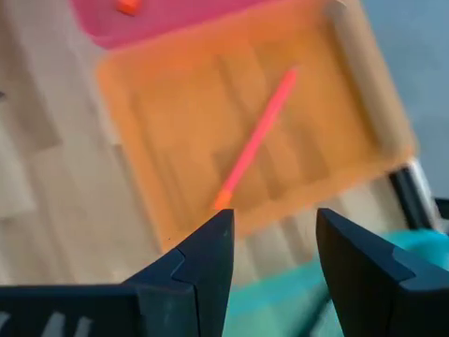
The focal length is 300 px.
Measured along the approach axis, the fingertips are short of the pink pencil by twenty-three centimetres.
